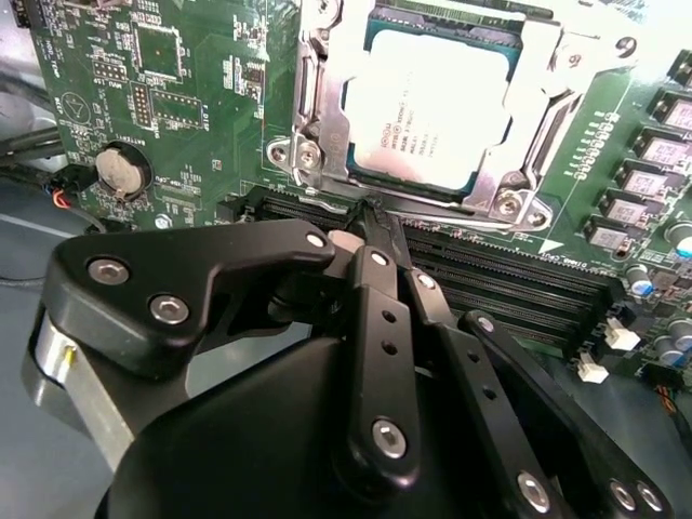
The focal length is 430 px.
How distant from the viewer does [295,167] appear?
0.505ft

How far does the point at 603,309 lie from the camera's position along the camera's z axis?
15.2cm

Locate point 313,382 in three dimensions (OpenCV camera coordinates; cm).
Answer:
(-0.6, 2.2, 7.6)

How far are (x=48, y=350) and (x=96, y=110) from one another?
127mm

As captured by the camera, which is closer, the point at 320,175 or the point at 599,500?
the point at 599,500

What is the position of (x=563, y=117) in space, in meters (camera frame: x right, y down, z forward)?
(0.064, -0.041, 0.124)

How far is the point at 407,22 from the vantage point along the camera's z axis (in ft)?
0.386

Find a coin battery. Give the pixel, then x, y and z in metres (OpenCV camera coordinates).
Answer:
(119, 170), at (-0.092, -0.035, 0.174)

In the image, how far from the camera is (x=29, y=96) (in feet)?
0.609

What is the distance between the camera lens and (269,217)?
0.171 metres

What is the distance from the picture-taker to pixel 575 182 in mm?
139

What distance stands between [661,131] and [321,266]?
0.344ft

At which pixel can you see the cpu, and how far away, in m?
[427, 119], 0.130 m

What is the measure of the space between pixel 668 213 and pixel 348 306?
114 millimetres

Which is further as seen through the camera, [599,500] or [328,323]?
[328,323]

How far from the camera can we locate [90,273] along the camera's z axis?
7.0 centimetres

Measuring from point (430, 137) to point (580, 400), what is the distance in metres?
0.124

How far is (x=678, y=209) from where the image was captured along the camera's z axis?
0.136 metres

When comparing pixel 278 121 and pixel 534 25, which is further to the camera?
pixel 278 121
